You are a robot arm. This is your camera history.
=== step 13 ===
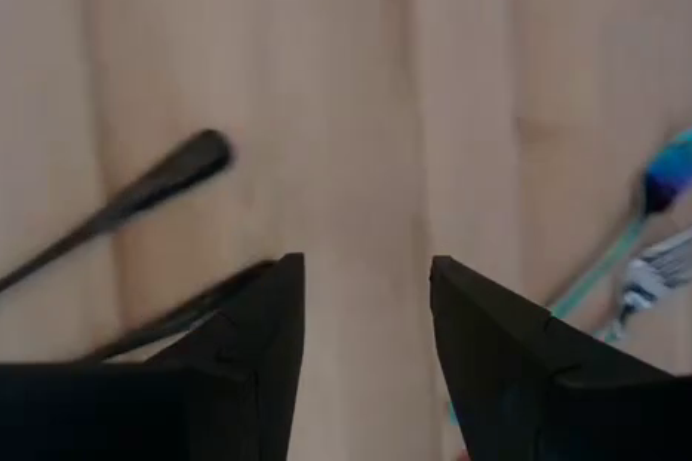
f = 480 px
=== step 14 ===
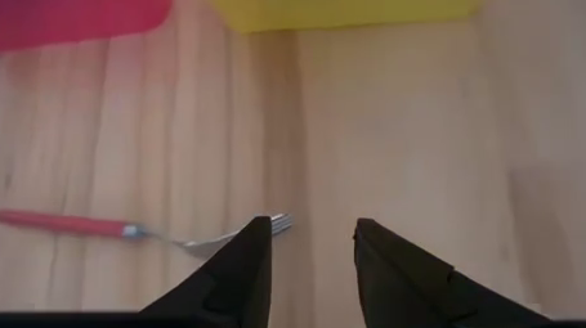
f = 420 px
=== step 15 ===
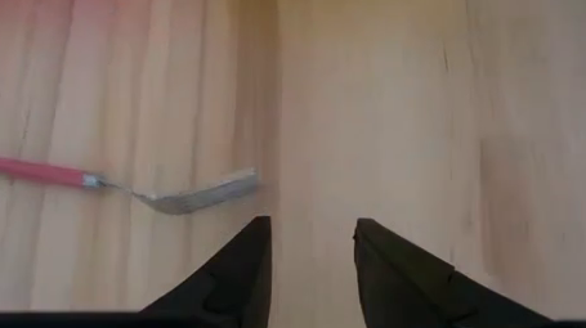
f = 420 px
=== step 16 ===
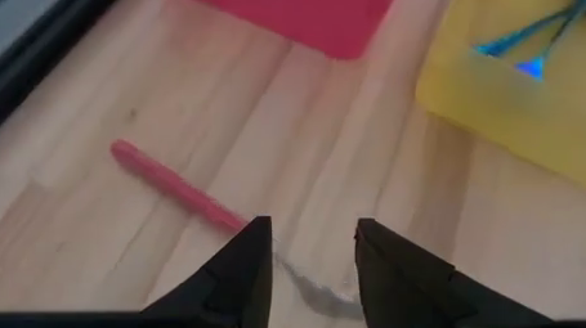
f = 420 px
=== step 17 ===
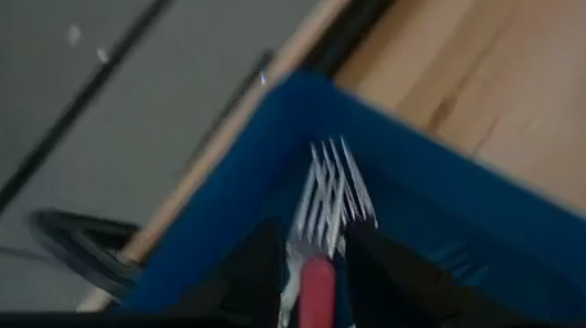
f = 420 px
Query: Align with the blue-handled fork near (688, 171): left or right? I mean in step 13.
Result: Right.
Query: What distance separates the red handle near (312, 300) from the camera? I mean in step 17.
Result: 21.7 centimetres.
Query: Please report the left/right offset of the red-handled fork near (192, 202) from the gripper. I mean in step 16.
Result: Left: 6.2 centimetres.
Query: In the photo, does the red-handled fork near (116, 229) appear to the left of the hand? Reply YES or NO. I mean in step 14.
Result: YES.
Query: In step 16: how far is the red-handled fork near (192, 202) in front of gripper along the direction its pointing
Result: 11.4 centimetres.
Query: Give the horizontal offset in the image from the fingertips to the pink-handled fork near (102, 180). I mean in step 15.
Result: Left: 11.6 centimetres.
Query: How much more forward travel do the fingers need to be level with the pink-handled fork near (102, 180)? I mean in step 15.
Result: 12.7 centimetres.
